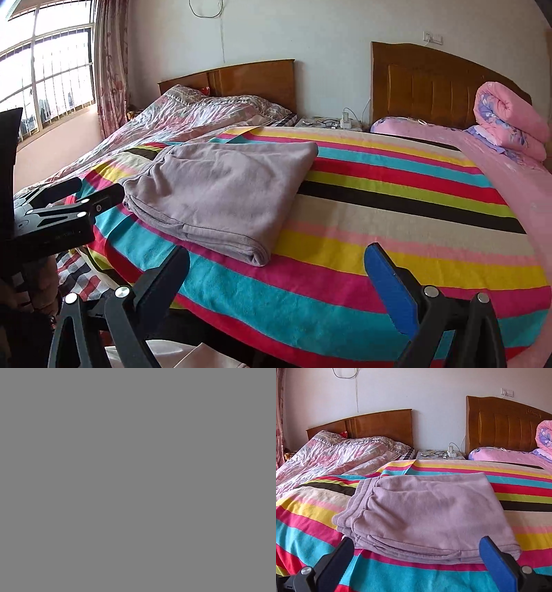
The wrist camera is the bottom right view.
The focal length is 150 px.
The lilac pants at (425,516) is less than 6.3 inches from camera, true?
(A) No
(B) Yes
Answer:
A
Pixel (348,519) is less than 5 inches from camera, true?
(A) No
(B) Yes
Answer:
A
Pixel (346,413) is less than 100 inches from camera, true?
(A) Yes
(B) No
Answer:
A
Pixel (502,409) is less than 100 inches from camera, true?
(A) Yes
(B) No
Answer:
A
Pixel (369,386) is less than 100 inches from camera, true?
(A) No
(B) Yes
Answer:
B
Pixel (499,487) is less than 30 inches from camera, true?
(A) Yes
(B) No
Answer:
A
